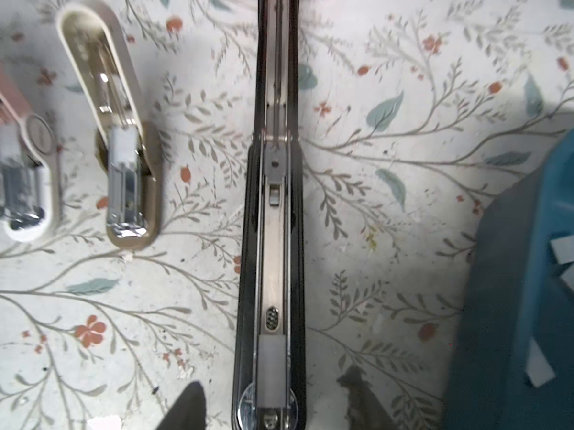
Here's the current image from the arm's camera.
- Image question: is the blue tray seen at (496, 333) up or down from the long black stapler seen at (272, 213)?
= down
- Which horizontal direction in the frame leads the blue tray seen at (496, 333) to the long black stapler seen at (272, 213)?
= left
- Is a 20 cm forward movement of the gripper going to overshoot the long black stapler seen at (272, 213) with the fingertips? (Y/N)
= Y
